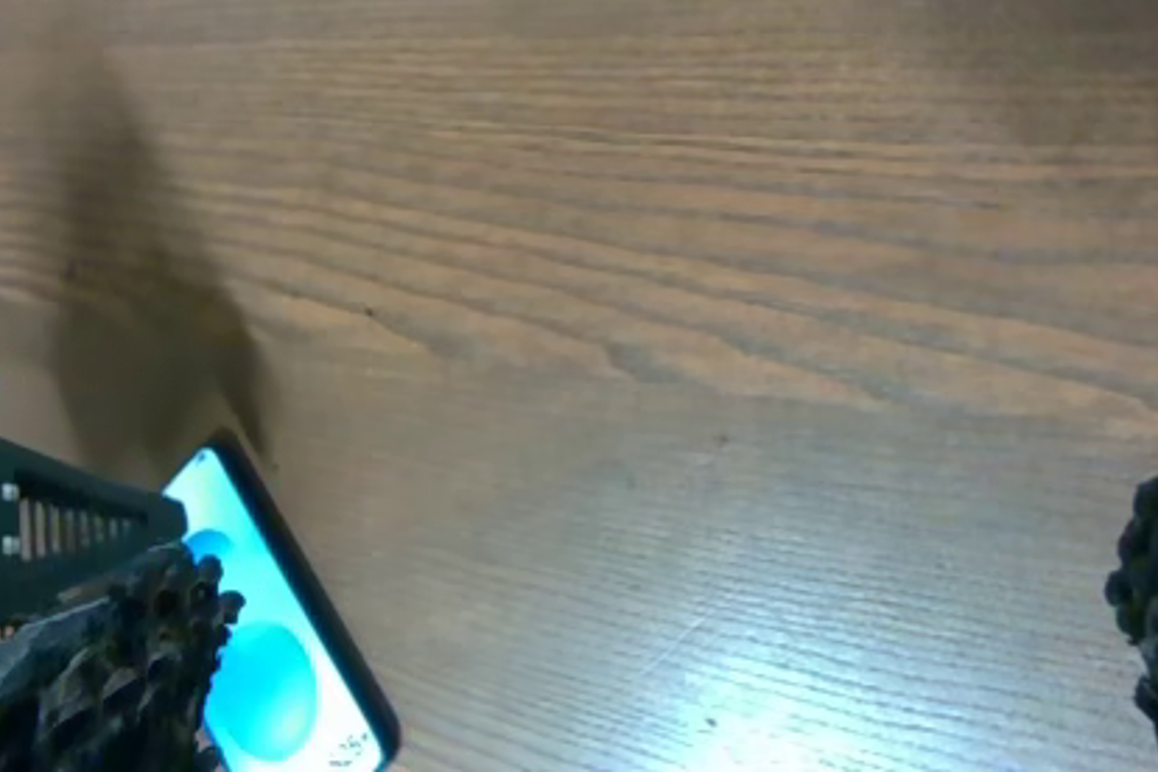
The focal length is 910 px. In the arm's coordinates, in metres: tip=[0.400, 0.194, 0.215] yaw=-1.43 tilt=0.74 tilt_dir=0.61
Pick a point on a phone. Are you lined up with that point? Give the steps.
Phone: pixel (295, 703)
Going straight down, the gripper lands at: (892, 506)
Offset right in the picture ≈ -0.234 m
Offset up in the picture ≈ -0.083 m
Picture right, in the arm's axes = (cos(yaw), sin(yaw)) = (cos(-1.43), sin(-1.43)) = (0.140, -0.990)
Picture up, in the arm's axes = (-sin(yaw), cos(yaw)) = (0.990, 0.140)
Move = offset right · picture right + offset up · picture up = -0.234 · (0.140, -0.990) + (-0.083) · (0.990, 0.140) = (-0.115, 0.220) m
Target = tip + move = (0.400, 0.194) + (-0.115, 0.220) = (0.285, 0.414) m
Length of the move = √((-0.115)² + 0.220²) = 0.248 m
Lined up (within 0.02 m)? 0.248 ≥ 0.02, so no
